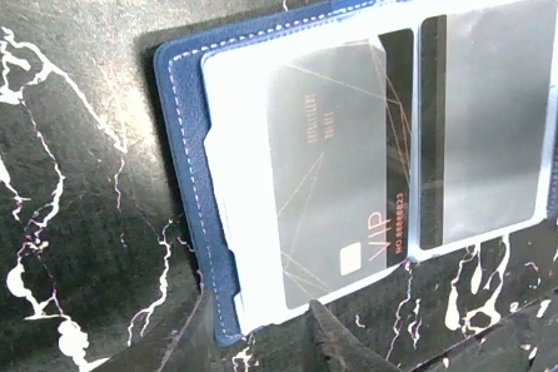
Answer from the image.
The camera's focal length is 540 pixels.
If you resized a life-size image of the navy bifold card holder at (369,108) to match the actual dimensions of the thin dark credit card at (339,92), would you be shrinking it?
yes
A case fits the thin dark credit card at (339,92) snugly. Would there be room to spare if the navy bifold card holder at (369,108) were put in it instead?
no
